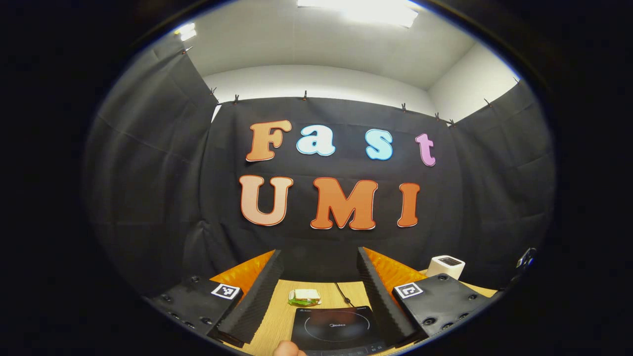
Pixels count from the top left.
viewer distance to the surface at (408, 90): 186.0 centimeters
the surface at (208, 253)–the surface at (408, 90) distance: 325.8 centimeters
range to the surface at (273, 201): 82.4 centimeters
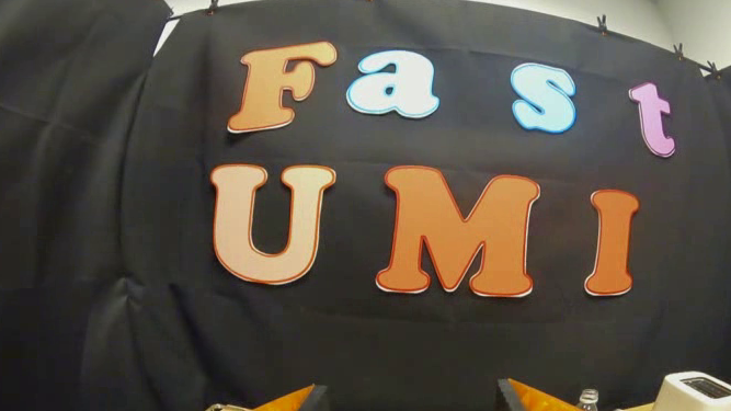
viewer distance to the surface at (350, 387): 70.6 centimeters
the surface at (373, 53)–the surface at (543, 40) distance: 50.4 centimeters
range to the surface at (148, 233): 76.6 centimeters
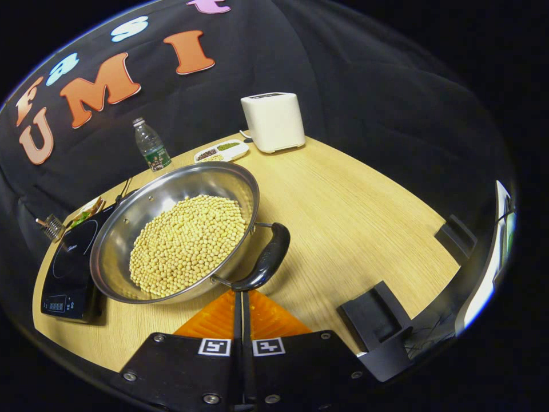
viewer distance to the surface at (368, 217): 21.7 centimeters
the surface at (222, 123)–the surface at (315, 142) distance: 41.4 centimeters
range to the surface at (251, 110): 33.7 centimeters
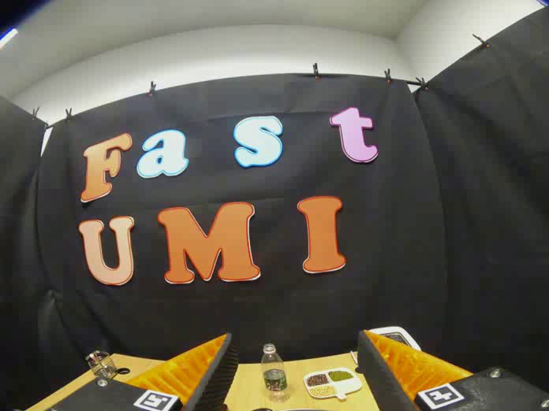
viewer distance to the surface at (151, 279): 75.1 centimeters
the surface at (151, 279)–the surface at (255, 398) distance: 54.6 centimeters
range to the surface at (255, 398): 47.7 centimeters
